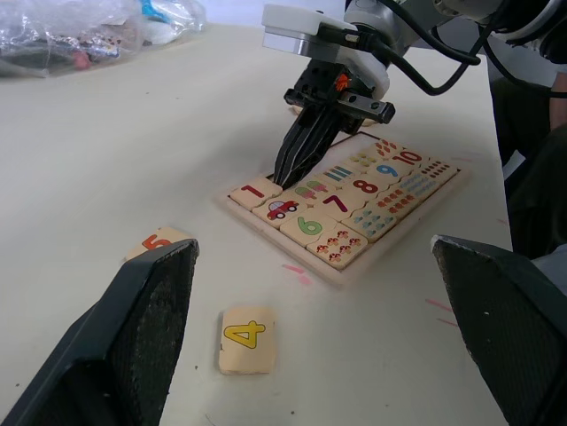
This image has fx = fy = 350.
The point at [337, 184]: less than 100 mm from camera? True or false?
false

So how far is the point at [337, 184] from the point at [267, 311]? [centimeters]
Around 14.8 cm, point to point.

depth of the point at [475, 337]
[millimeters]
The point at [475, 337] sits about 85 mm away.

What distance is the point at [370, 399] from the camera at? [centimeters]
It's about 15.9 cm away.

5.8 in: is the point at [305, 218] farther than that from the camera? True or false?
true

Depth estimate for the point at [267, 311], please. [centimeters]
It's about 19.3 cm away.

